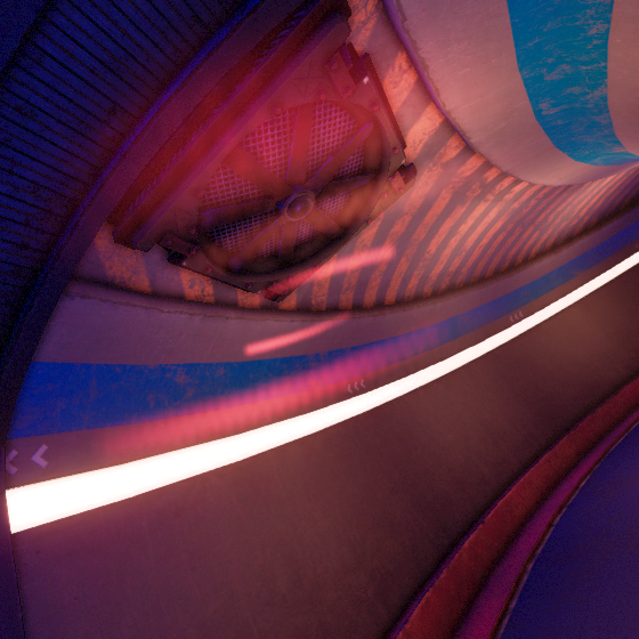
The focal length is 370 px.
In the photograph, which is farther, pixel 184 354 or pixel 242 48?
pixel 184 354

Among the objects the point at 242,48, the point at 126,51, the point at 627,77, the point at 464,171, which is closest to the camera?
the point at 126,51

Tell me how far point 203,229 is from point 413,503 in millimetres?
13992

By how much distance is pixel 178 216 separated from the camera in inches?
273

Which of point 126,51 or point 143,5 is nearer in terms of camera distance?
point 143,5

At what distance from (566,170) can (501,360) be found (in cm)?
1401

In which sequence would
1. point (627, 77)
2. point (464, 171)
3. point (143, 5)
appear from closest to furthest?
point (143, 5) → point (627, 77) → point (464, 171)

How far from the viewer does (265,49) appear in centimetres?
615

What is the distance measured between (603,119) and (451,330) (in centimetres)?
1537

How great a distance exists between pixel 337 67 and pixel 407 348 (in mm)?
16938

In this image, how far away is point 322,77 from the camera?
620 centimetres

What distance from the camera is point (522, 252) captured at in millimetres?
25689

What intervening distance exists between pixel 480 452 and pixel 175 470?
52.7ft

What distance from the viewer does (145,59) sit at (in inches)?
206

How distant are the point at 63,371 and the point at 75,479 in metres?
2.60

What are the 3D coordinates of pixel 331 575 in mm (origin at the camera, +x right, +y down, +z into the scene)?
(349, 7811, 11441)

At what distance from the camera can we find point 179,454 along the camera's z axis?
10.8 m

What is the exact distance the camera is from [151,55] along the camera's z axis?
5229 millimetres

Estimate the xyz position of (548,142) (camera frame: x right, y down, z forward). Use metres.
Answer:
(7.12, -5.55, 11.42)

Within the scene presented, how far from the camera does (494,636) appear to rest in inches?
435

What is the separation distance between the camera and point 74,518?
7.64m

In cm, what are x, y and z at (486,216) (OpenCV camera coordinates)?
(805, -501, 1771)

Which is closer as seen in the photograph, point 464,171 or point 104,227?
point 104,227
